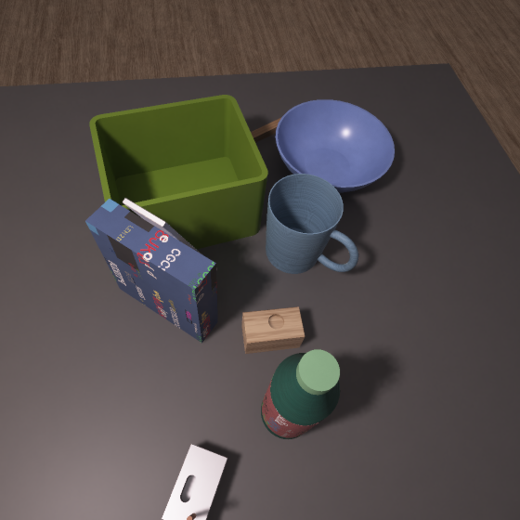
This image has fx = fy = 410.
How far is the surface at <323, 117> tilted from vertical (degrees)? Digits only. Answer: 32
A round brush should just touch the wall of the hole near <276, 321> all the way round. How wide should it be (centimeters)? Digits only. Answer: 1.8
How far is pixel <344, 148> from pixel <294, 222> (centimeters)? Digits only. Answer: 17.5
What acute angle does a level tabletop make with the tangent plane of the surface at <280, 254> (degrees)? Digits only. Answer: 86
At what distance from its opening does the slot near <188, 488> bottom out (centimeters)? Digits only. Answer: 1.7
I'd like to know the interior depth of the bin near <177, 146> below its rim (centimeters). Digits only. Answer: 10.5
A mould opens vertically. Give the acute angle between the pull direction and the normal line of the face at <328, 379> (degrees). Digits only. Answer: 0
